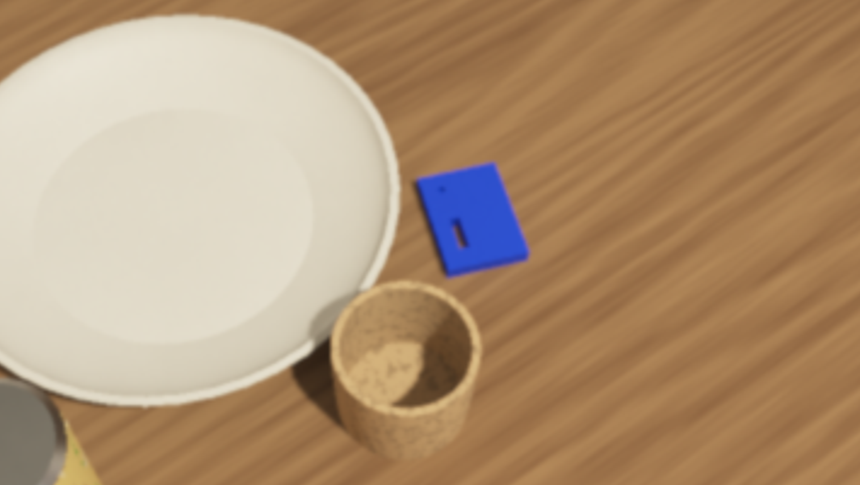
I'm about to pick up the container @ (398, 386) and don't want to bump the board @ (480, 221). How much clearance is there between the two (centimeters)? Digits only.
4.2

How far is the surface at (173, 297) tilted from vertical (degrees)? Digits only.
90

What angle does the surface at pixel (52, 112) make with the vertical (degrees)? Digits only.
61

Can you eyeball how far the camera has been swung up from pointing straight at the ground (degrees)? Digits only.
32

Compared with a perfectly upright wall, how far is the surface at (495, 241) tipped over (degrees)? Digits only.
90

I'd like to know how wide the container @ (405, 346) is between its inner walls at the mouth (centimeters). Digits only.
6.5

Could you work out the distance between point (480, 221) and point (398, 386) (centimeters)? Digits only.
11.1

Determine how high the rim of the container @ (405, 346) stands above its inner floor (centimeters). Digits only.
5.8

